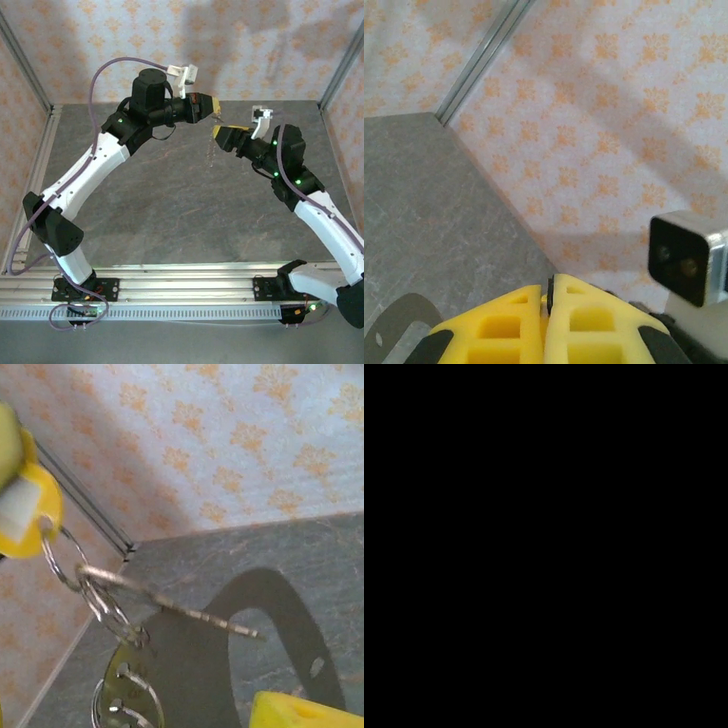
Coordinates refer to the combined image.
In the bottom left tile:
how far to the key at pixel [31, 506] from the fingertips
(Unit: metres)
0.051 m
